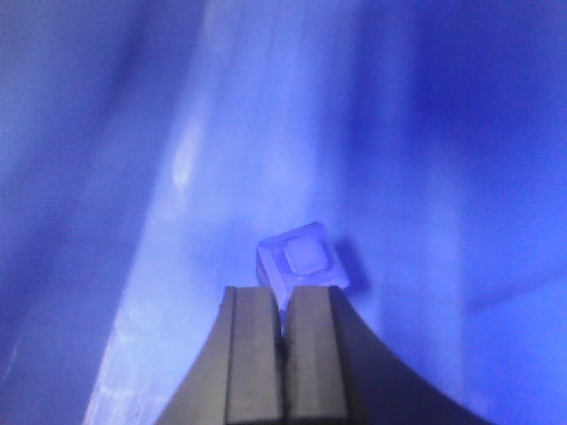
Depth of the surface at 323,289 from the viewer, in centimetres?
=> 10.2 centimetres
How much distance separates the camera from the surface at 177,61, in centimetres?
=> 41.9 centimetres
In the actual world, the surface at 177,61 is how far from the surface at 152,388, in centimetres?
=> 28.7 centimetres
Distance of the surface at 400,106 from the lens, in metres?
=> 0.424 metres
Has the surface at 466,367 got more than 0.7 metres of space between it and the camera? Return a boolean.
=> false
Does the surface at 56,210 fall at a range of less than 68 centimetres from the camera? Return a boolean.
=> true
